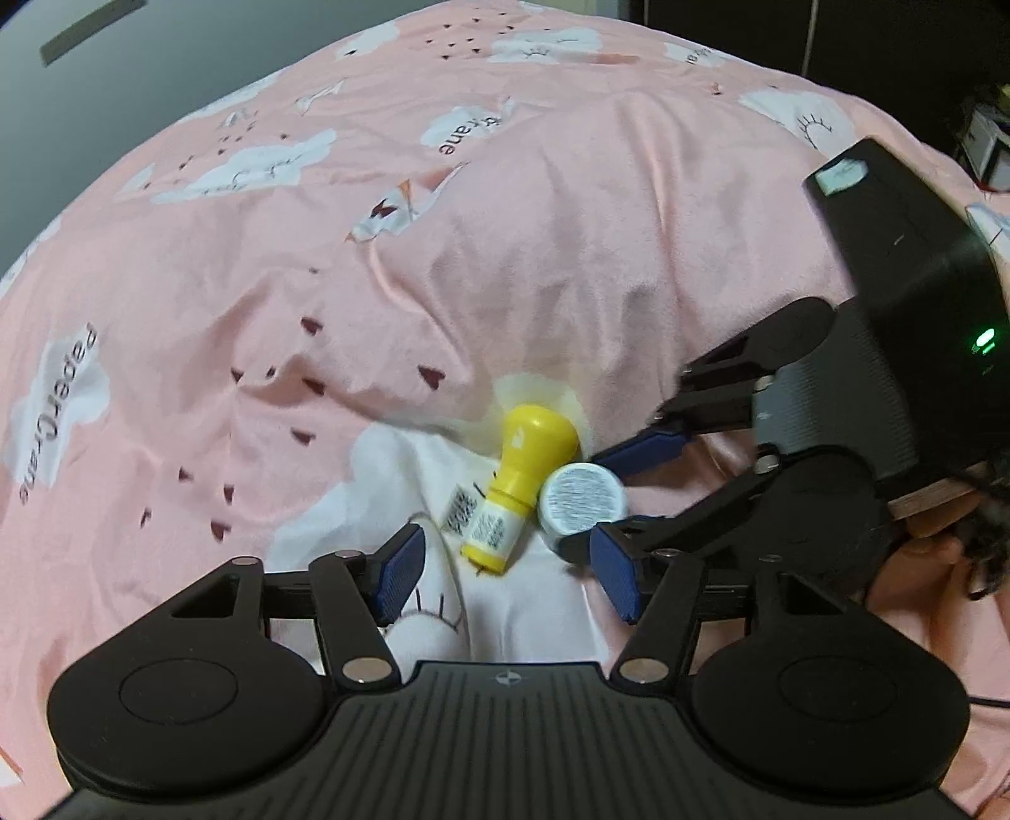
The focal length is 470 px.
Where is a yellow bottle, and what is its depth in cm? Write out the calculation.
Location: (513, 491)
Edges: (492, 573), (551, 409)
Apparent size = sqrt((551 - 492)**2 + (573 - 409)**2) = 174 px
Actual size ~ 8.3 cm
Distance = focal length * actual size / apparent size = 470 * 8.3 / 174 = 22.4 cm
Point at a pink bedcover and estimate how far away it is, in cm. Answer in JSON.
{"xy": [568, 251], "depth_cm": 22.1}
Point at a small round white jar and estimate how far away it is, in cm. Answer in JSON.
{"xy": [583, 501], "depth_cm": 21.2}
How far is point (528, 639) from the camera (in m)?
0.201
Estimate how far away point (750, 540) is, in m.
0.118
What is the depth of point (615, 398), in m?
0.227
